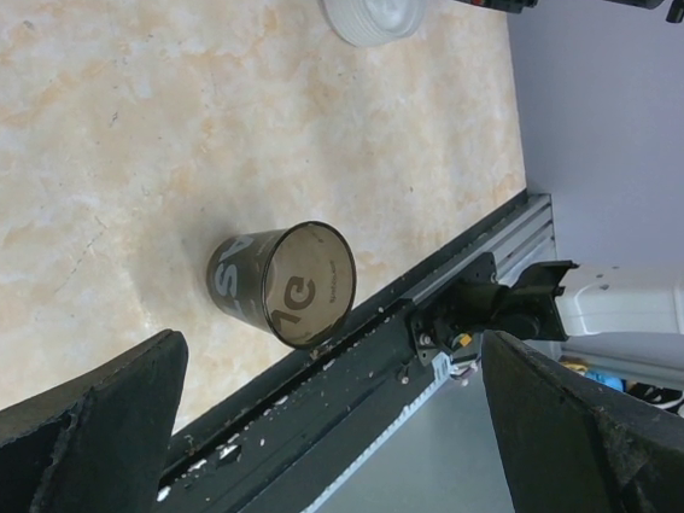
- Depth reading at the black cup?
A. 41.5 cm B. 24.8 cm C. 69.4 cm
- A. 41.5 cm
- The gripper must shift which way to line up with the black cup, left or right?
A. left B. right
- A. left
